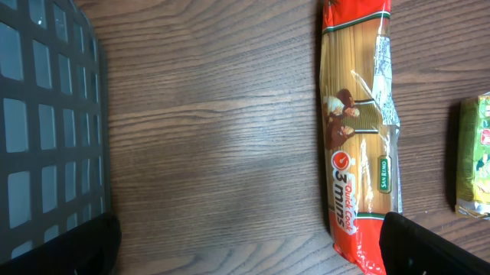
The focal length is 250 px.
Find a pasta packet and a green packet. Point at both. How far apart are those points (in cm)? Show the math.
Pasta packet: pixel (361, 119), depth ≈ 22.4 cm
Green packet: pixel (473, 143), depth ≈ 25.2 cm
Gap across the image ≈ 13.0 cm
Depth gap = 25.2 − 22.4 = 2.8 cm
Distance = √(gap across the image² + depth gap²) = √(13.0² + 2.8²) = 13.3 cm
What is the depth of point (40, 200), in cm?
14.1
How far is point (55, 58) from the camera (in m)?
0.160
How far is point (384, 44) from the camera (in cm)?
21.3
